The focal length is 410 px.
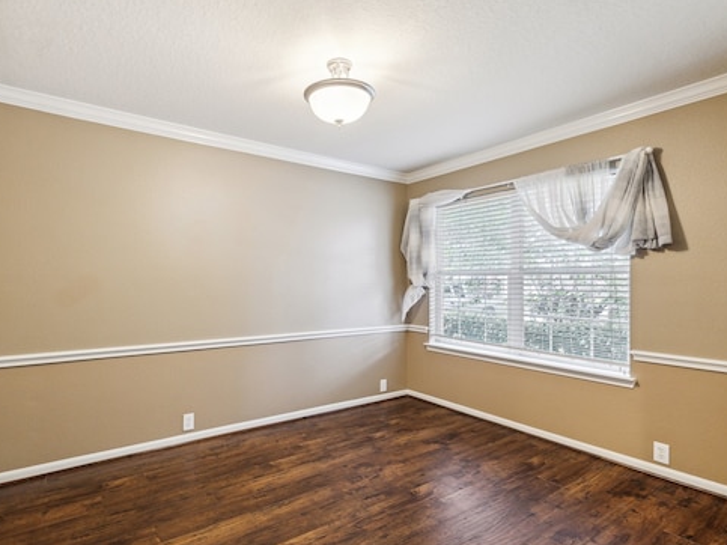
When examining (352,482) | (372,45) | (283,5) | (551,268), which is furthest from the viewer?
(551,268)

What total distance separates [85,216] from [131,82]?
101cm

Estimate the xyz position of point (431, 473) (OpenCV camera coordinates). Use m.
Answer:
(0.46, 1.41, 2.86)

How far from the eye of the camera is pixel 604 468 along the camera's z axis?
9.76 feet

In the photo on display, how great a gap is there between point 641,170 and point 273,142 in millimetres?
2844

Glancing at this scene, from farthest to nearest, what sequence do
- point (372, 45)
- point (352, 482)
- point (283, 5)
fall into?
1. point (352, 482)
2. point (372, 45)
3. point (283, 5)

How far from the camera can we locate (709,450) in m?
2.66

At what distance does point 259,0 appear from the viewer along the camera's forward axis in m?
1.82

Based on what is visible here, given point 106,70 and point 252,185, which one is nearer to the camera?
point 106,70

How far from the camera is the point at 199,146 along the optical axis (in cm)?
336

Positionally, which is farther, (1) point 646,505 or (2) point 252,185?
(2) point 252,185

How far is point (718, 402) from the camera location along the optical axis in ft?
8.66

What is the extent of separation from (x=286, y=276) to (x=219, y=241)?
28.5 inches

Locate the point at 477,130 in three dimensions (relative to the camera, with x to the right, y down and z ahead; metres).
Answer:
(0.93, -1.18, 3.47)

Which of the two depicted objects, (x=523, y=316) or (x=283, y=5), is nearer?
(x=283, y=5)

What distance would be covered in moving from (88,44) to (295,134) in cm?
163

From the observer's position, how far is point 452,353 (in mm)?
4296

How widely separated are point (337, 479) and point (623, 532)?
1.63m

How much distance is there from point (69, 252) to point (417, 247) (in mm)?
3210

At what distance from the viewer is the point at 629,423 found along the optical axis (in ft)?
9.86

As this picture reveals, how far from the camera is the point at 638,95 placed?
9.48 feet

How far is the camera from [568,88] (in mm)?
2758

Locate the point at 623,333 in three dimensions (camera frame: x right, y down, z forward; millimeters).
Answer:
(1899, 450, 3122)
